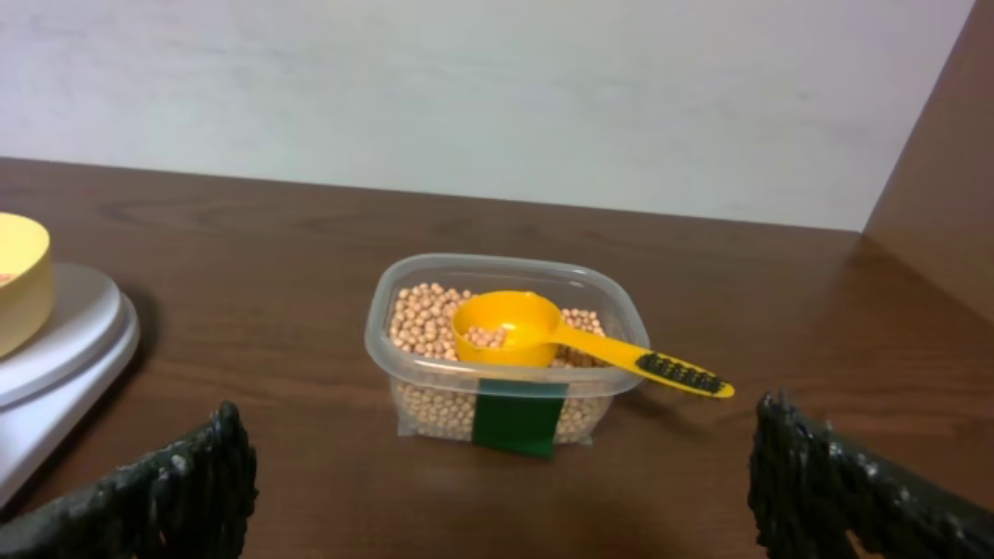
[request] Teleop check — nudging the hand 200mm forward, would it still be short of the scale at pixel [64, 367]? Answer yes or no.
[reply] no
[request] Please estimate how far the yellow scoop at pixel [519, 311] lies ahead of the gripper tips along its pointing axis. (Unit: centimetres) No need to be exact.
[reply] about 22cm
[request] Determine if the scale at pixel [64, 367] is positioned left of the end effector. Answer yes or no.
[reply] yes
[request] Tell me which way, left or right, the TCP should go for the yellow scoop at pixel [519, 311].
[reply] right
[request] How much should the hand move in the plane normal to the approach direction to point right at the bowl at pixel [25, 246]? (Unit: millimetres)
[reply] left by 265mm and down by 30mm
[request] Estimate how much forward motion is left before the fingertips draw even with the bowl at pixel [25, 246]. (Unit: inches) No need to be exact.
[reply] about 7in
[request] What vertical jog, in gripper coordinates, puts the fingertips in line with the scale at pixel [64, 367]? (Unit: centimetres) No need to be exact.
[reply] down by 9cm
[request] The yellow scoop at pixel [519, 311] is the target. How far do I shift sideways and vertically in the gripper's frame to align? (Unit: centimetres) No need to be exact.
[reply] right by 2cm and down by 8cm
